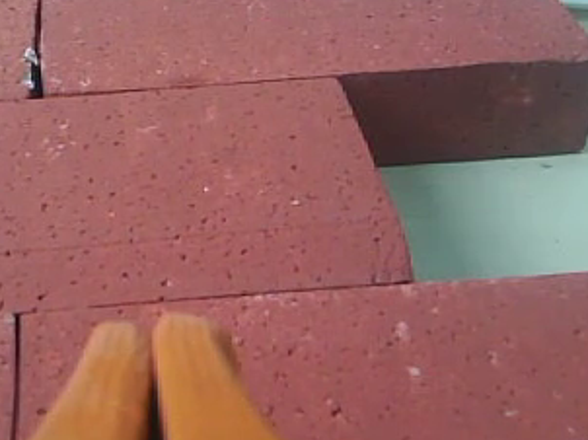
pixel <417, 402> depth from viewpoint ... 27 cm
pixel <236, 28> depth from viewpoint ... 42 cm
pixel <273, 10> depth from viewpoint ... 43 cm
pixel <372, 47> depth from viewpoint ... 41 cm
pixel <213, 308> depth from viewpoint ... 29 cm
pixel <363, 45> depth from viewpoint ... 41 cm
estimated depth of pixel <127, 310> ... 29 cm
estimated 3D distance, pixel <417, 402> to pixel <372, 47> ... 19 cm
